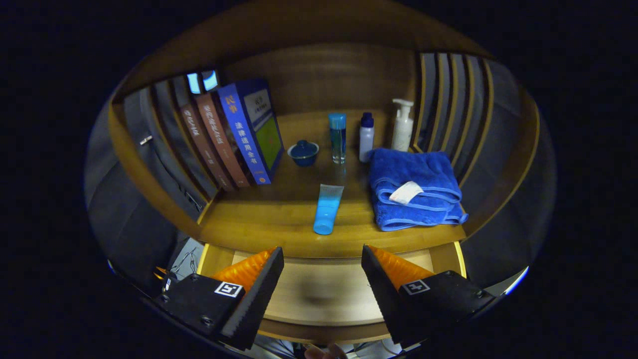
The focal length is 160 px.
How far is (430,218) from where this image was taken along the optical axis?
0.213m

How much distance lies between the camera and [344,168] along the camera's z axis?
1.332 ft

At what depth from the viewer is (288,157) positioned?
46.0 centimetres

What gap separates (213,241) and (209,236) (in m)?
0.019

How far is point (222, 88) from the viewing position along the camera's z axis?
0.610 feet

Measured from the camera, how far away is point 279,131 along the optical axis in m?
0.438

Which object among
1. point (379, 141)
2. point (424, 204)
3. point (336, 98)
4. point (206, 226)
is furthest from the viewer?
point (379, 141)

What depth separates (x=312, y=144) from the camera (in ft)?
1.350

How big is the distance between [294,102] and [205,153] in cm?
26.0

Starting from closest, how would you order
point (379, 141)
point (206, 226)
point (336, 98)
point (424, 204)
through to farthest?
point (424, 204) → point (206, 226) → point (336, 98) → point (379, 141)

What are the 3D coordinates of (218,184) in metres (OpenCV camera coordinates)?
(-0.252, -0.005, 0.337)

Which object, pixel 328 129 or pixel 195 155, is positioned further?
pixel 328 129

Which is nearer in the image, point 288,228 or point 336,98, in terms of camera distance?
point 288,228

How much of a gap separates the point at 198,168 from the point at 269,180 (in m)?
0.174

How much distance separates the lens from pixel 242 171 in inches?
13.00

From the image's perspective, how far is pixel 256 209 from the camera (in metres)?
0.322

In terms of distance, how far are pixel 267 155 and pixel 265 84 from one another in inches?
8.41

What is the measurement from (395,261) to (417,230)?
182 millimetres

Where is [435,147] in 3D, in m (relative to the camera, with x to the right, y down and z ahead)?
(0.274, -0.106, 0.316)

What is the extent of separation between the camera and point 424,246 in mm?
217

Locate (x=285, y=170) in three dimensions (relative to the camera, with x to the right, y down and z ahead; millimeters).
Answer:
(-96, -47, 415)

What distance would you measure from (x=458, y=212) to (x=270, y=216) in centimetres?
36.2

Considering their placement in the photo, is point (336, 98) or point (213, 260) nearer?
point (213, 260)
